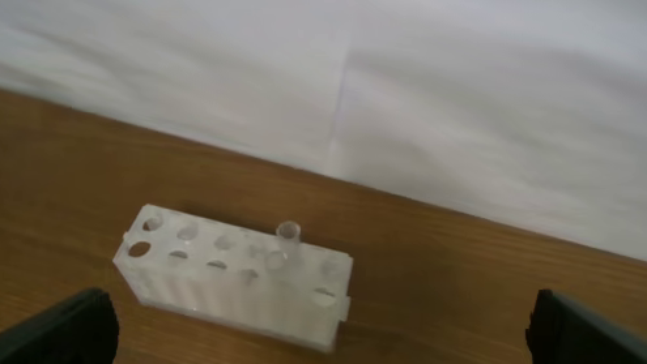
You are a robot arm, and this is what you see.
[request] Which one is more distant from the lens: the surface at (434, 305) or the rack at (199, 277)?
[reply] the surface at (434, 305)
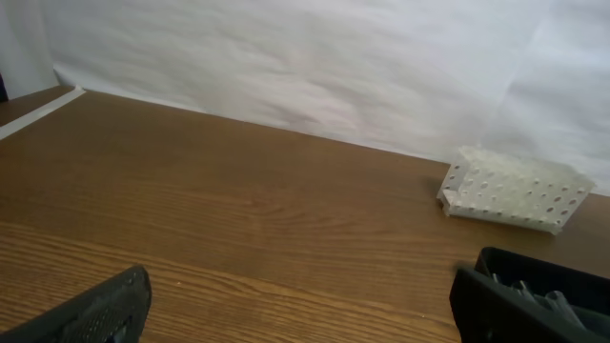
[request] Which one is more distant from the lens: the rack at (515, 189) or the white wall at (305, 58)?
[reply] the white wall
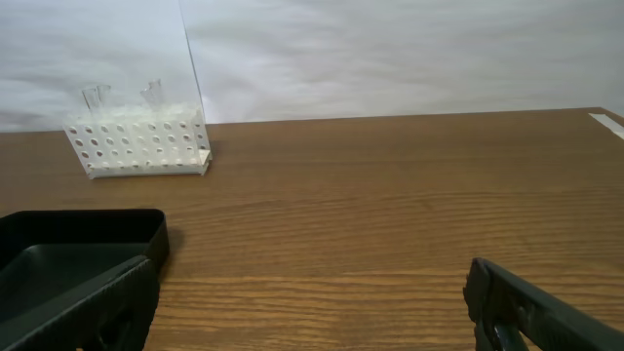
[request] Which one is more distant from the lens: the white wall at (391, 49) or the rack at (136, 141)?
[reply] the white wall
